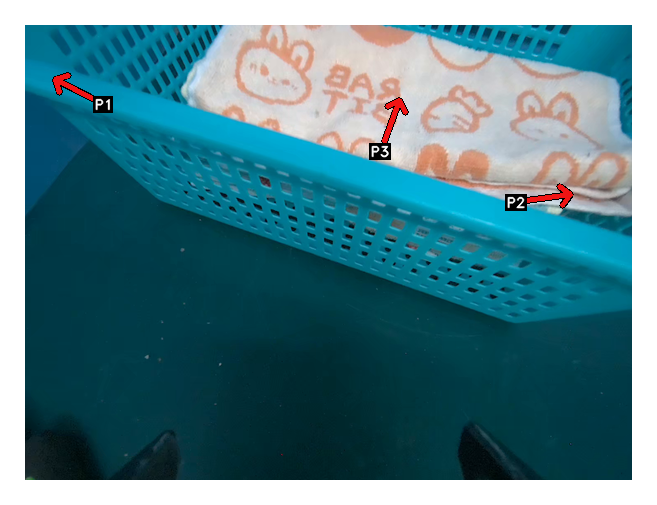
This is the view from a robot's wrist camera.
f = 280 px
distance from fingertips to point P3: 7.8 in
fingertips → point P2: 7.2 in
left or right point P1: left
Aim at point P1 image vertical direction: up
